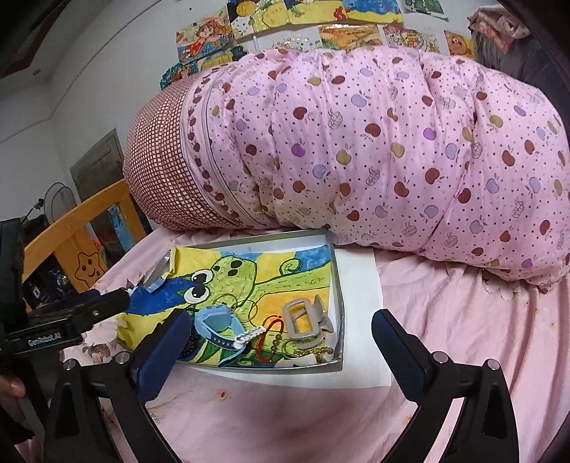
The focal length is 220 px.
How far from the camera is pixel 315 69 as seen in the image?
0.257 meters

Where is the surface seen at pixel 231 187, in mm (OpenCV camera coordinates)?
(-90, -76, 364)

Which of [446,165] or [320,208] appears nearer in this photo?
[446,165]

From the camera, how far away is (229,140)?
0.318 meters

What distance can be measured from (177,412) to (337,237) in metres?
0.360

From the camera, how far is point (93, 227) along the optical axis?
4.940ft

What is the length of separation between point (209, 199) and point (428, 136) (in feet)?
1.235

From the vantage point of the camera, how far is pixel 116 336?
0.250 meters

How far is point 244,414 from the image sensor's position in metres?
0.175

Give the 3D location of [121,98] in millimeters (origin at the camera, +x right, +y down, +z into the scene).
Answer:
(-1000, -858, 893)

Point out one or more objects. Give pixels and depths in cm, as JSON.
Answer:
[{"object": "rolled pink apple-print quilt", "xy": [392, 149], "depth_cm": 23.1}, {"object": "pink bedsheet", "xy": [464, 321], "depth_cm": 19.7}]

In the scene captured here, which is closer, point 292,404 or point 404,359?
point 404,359

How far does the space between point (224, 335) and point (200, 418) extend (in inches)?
4.46

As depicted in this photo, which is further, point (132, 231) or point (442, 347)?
point (132, 231)

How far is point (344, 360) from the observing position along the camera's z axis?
0.217m

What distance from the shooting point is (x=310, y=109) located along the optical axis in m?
0.259

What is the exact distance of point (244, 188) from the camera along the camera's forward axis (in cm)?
36.9

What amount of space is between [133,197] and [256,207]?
458 mm
